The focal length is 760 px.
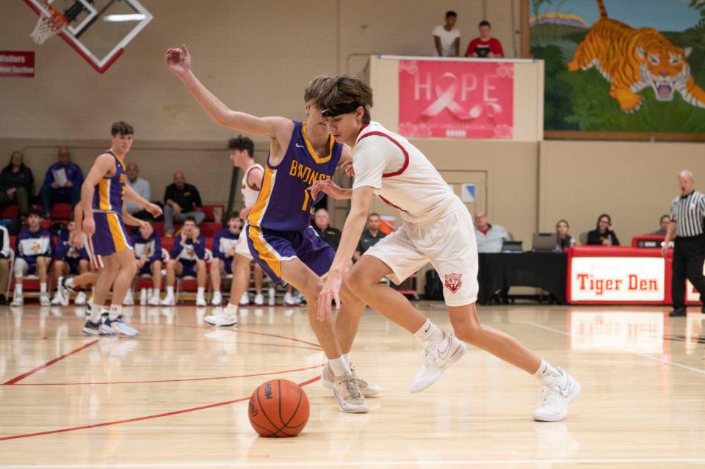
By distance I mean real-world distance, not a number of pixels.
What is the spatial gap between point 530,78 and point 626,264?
432cm

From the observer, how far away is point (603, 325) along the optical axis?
354 inches

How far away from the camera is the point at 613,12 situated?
15.8 meters

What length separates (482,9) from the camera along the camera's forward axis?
16.2m

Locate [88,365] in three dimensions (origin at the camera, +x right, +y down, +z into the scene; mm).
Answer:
(-1902, 942, 5457)

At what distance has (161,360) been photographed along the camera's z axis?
227 inches

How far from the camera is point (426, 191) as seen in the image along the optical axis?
372 centimetres

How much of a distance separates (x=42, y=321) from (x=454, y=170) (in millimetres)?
8348

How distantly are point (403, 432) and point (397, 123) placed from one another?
37.4 ft

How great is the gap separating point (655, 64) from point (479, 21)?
376cm

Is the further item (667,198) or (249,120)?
(667,198)

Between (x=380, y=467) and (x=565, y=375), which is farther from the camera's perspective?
(x=565, y=375)

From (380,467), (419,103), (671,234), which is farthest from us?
(419,103)

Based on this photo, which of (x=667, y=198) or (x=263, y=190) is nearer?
(x=263, y=190)

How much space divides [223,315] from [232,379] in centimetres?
371

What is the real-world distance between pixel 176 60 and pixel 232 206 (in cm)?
1163

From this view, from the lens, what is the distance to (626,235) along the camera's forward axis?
1515 cm

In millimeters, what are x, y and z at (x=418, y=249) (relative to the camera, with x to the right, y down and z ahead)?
(333, 74, 3838)

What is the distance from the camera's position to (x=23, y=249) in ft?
39.4

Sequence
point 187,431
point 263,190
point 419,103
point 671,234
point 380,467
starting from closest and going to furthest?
point 380,467 → point 187,431 → point 263,190 → point 671,234 → point 419,103

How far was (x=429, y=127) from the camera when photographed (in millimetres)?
14484

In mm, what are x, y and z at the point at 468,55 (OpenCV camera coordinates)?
(2286, -3519, 14875)

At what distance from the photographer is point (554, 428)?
348 cm
